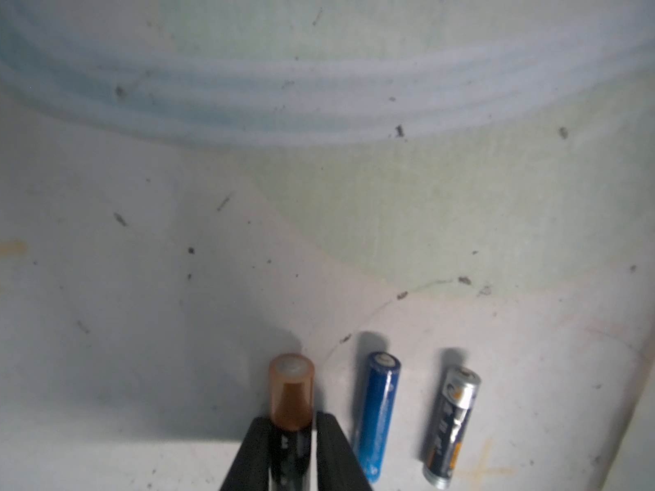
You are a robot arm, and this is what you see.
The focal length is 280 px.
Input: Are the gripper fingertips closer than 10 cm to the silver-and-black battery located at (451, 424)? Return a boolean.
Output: True
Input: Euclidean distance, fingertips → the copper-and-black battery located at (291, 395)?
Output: I'd put it at 1.8 cm.
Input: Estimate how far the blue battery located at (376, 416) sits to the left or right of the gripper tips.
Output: About 2.6 cm right, I think.
